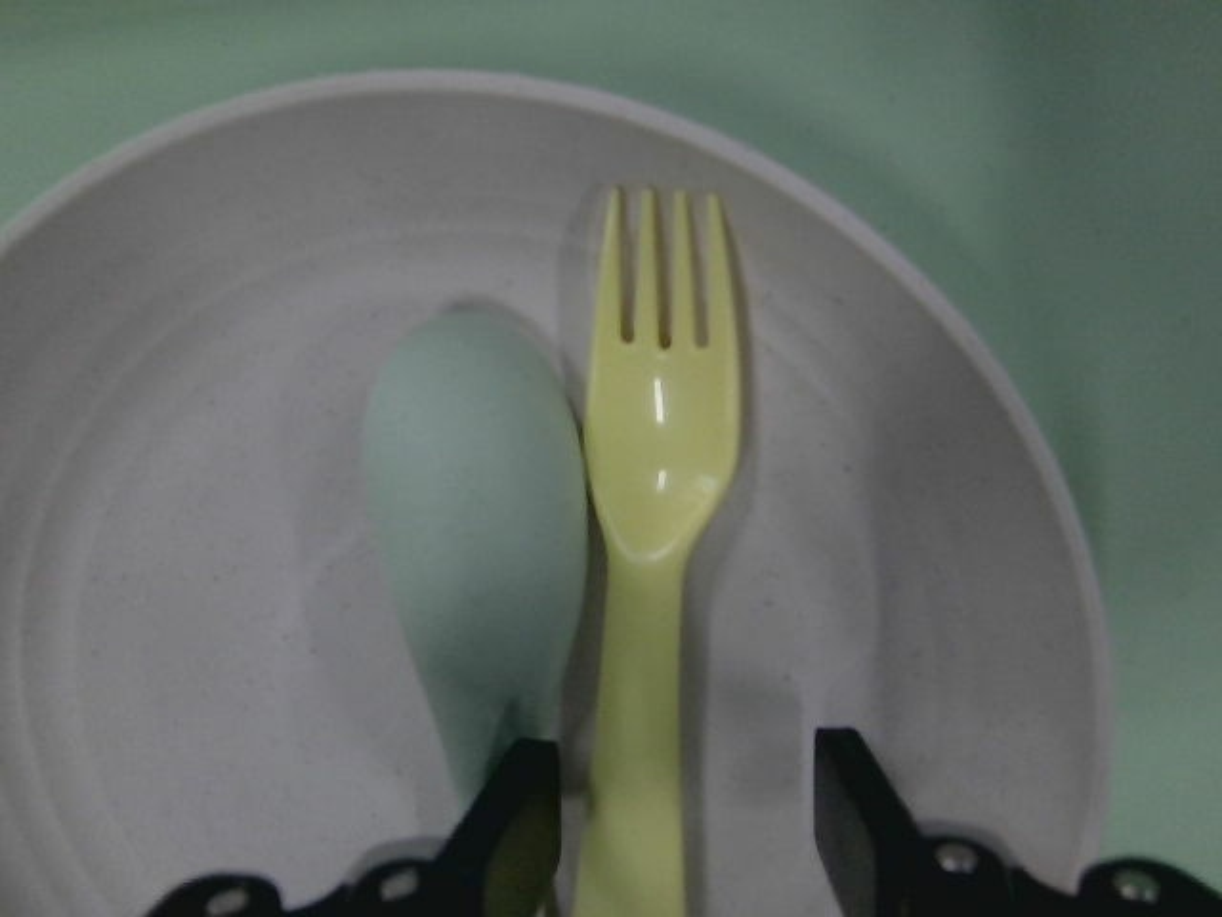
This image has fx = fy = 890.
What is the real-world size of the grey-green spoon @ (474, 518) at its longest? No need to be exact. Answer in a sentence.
Based on the photo, the length of the grey-green spoon @ (474, 518) is estimated at 7 cm.
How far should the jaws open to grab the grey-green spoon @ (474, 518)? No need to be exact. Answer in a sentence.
Side to side, the width of the grey-green spoon @ (474, 518) is about 3 cm.
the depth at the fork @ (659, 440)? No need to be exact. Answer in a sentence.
The range from the camera to the fork @ (659, 440) is 15 cm.
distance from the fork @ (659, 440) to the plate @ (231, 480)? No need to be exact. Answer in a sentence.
The fork @ (659, 440) and the plate @ (231, 480) are 8 cm apart.
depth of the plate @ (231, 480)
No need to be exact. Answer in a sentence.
From the lens, the plate @ (231, 480) is about 16 cm away.
